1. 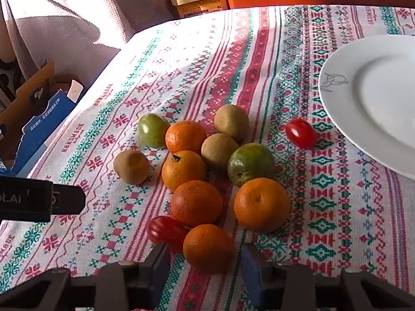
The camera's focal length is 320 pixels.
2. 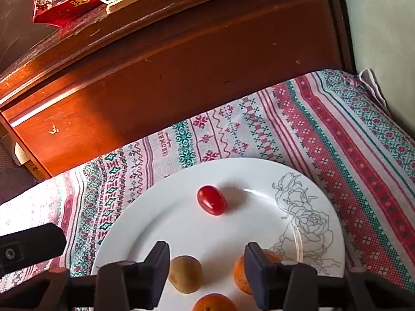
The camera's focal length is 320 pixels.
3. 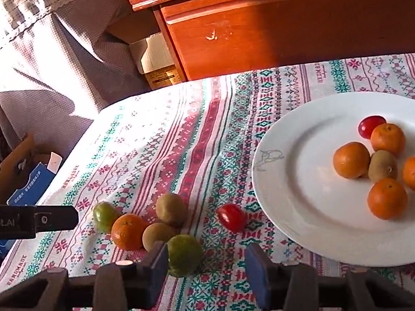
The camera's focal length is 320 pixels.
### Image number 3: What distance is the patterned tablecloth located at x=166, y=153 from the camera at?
Roughly 0.355 m.

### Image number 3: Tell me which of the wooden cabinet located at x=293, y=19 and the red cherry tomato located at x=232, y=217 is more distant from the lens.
My answer is the wooden cabinet.

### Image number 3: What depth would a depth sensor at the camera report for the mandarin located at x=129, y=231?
0.253 m or so.

